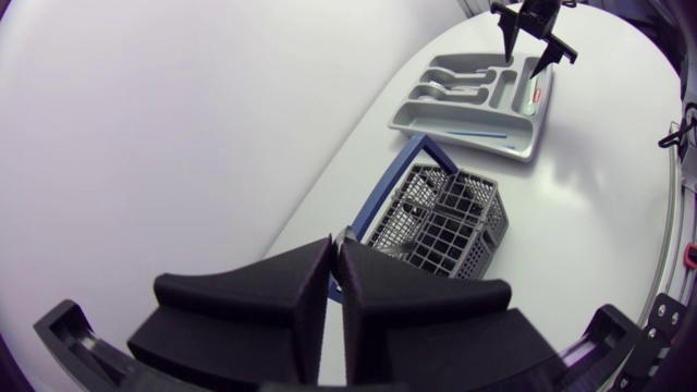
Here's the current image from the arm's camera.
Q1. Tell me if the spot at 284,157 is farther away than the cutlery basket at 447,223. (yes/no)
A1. yes

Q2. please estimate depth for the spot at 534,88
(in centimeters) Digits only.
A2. 37.6

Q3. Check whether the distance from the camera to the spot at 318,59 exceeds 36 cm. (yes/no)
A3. yes

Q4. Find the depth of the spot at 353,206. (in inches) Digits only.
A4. 24.0

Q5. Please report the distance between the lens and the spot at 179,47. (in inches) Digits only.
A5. 20.1

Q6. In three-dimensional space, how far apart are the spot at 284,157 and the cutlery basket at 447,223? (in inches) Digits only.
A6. 22.5

